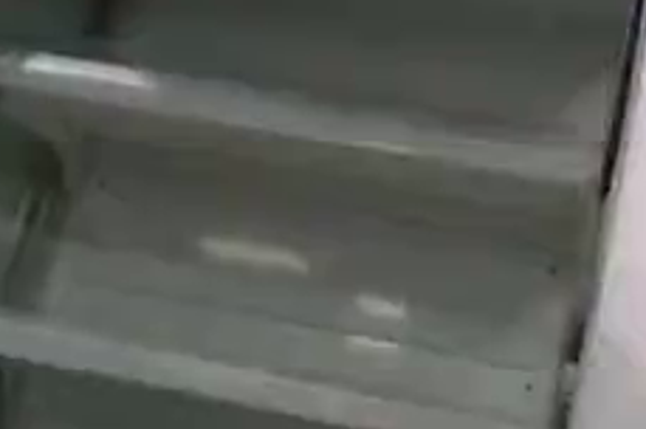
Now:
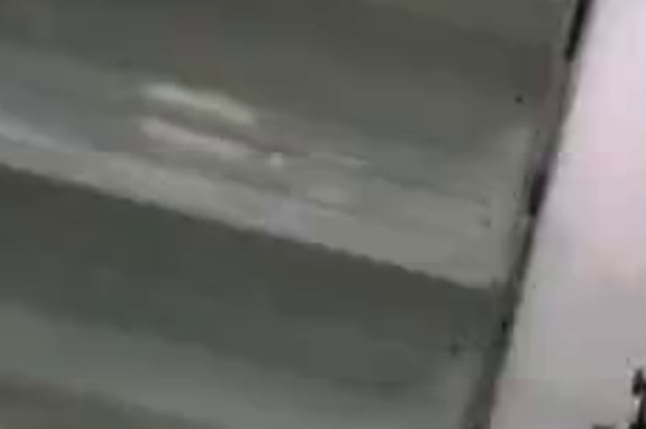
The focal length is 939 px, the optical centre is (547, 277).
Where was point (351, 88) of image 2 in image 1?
[397, 270]
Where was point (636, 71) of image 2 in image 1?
out of view
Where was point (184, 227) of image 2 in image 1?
[247, 408]
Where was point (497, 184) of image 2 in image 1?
[538, 352]
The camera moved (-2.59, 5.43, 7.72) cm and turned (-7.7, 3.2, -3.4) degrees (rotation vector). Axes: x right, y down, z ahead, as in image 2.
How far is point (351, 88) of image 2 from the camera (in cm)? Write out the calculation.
Match in image 1: (397, 270)
Lens distortion: small
Corrected for the turn = (397, 270) rotated by (7.7, -3.2, 3.4) degrees = (345, 131)
Disparity in y = 131 - 88 = 43 px
Pixels from centre = 131 - 277 = -146 px
Depth = (focal length * move down - pixels from centre * move ahead) / disparity = (939 * 5.43 - (-146) * 7.72) / 43 = (5098.77 - (-1127.12)) / 43 = 6225.89 / 43 = 144.8 cm
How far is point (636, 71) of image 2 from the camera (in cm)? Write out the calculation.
Match in image 1: out of view, so can't triangulate
Estimated depth ≈ 160.8 cm
